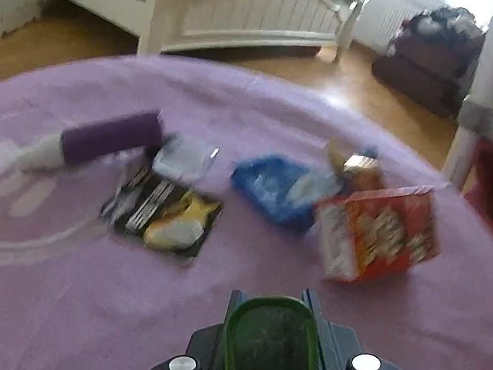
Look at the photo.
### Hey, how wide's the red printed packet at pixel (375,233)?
5.0 cm

